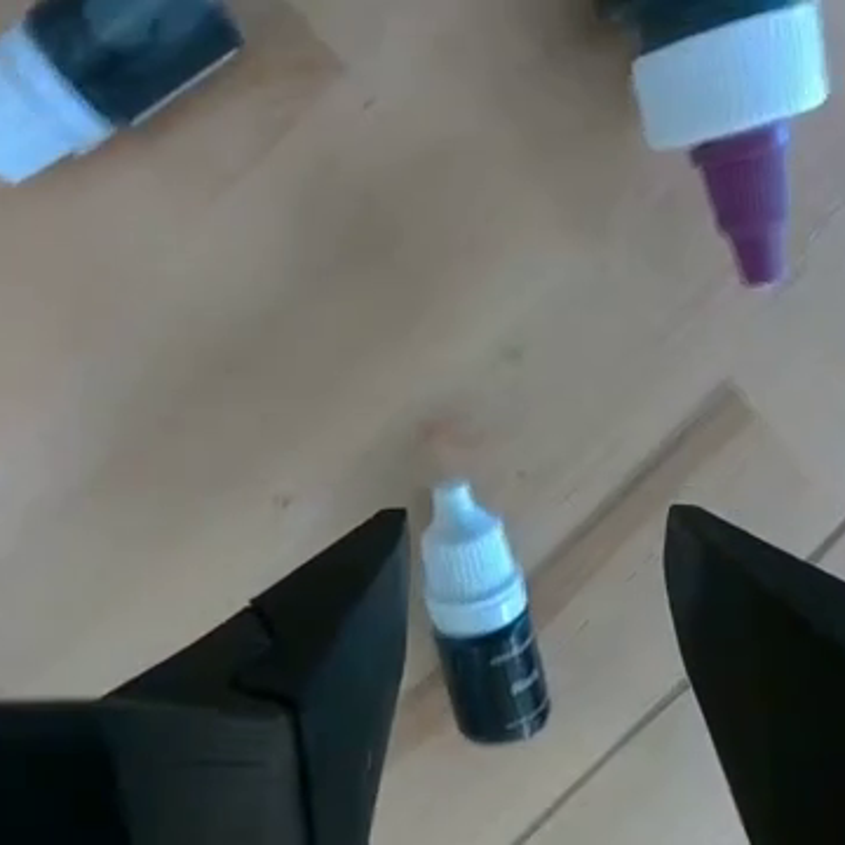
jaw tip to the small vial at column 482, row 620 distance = 0.03 m
